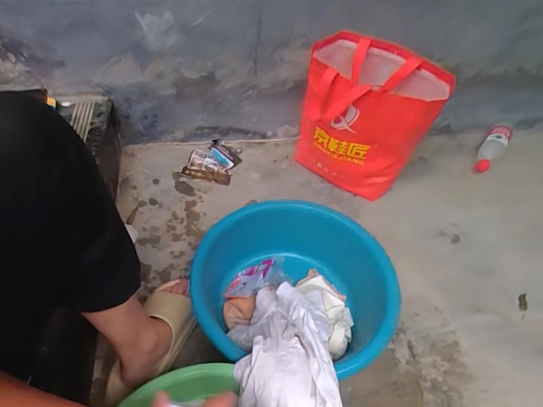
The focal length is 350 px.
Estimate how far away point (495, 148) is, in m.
1.004
